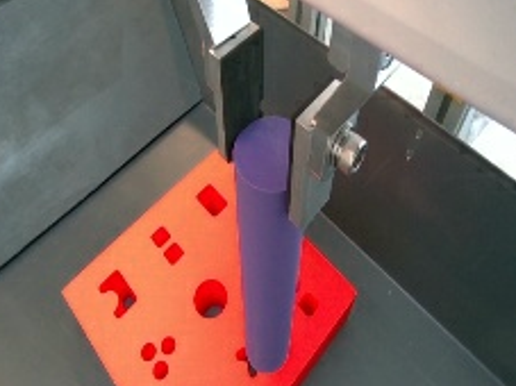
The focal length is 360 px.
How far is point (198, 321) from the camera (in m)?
0.368
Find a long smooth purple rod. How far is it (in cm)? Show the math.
Location: (269, 244)
Endpoints: (239, 246), (298, 242)
Span in the image = √((298 - 239)² + (246 - 242)²) = 59 px
True span ≈ 2.9 cm
Distance from the camera = focal length · true span / span in the image = 360 · 2.9 / 59 = 17.7 cm
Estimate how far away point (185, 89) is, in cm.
55.9
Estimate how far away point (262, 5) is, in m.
0.445
